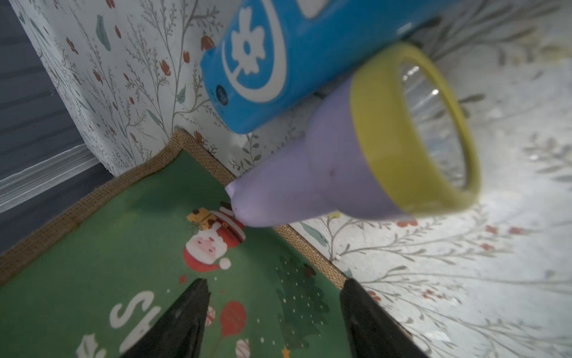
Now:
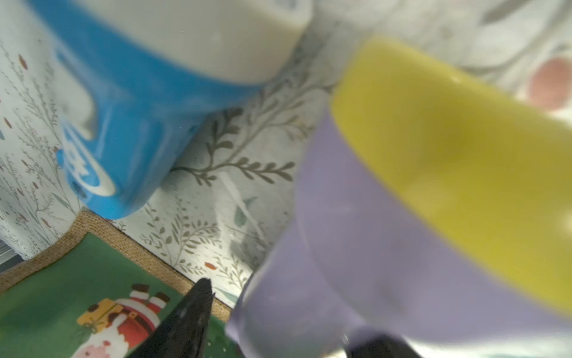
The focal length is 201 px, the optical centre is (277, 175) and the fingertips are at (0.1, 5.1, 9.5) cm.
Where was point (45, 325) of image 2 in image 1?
[164, 215]
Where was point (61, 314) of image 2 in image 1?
[174, 210]
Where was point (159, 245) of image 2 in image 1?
[247, 171]
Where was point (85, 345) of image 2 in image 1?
[196, 236]
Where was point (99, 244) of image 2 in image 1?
[191, 161]
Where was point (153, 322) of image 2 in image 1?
[241, 235]
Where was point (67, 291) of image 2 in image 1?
[174, 194]
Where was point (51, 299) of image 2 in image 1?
[164, 197]
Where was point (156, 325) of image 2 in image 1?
[244, 238]
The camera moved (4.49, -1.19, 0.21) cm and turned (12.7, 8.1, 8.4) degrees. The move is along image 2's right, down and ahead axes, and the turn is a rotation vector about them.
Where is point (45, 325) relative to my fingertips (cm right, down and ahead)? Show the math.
Match in image 1: (164, 215)
Lens distortion: small
With the camera's turn undone = (164, 215) rotated by (-12.7, -8.1, -8.4) degrees = (123, 293)
Shift in x = 123 − 45 = 78 px
Pixels from centre = 123 − 277 = -154 px
Depth = (focal length × move right − pixels from centre × move ahead) ÷ shift = (201 × 4.49 − (-154) × 0.21) ÷ 78 = (902.49 − (-32.34)) ÷ 78 = 934.83 ÷ 78 = 12.0 cm
Right of the camera ≈ -13.9 cm
Down from the camera ≈ 8.4 cm
From the fingertips = (right, down, depth) − fingertips = (-13.9, 8.4, 12.0) − (0.1, 5.1, 9.5) = (-14.0, 3.3, 2.5) cm
Would closing now pinch that exact spot? no
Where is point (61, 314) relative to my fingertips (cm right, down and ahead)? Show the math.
Match in image 1: (174, 210)
Lens distortion: small
With the camera's turn undone = (174, 210) rotated by (-12.7, -8.1, -8.4) degrees = (136, 284)
Shift in x = 136 − 61 = 75 px
Pixels from centre = 136 − 277 = -141 px
Depth = (focal length × move right − pixels from centre × move ahead) ÷ shift = (201 × 4.49 − (-141) × 0.21) ÷ 75 = (902.49 − (-29.61)) ÷ 75 = 932.1 ÷ 75 = 12.4 cm
Right of the camera ≈ -13.4 cm
Down from the camera ≈ 8.0 cm
From the fingertips = (right, down, depth) − fingertips = (-13.4, 8.0, 12.4) − (0.1, 5.1, 9.5) = (-13.5, 2.9, 2.9) cm
Would closing now pinch that exact spot? no
